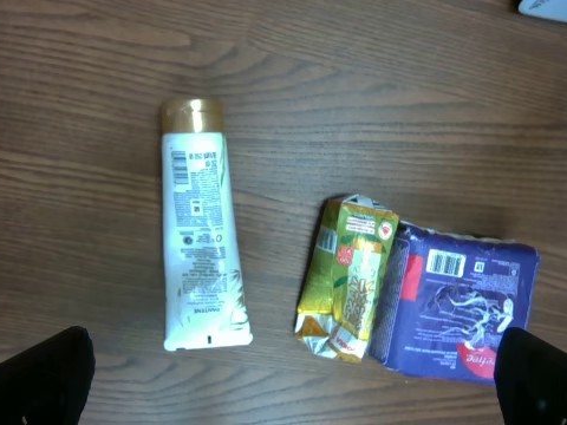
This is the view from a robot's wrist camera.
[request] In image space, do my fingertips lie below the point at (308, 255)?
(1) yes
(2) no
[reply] 1
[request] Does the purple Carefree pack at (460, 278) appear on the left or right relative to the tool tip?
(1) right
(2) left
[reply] 1
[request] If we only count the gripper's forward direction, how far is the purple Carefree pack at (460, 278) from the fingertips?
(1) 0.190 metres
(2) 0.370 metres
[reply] 1
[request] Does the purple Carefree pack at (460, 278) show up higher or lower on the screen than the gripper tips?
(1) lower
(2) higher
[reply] 2
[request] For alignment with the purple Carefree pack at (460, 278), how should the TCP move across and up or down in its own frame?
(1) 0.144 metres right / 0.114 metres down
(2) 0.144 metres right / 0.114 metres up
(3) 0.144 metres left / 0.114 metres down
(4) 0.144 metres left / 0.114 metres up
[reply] 1
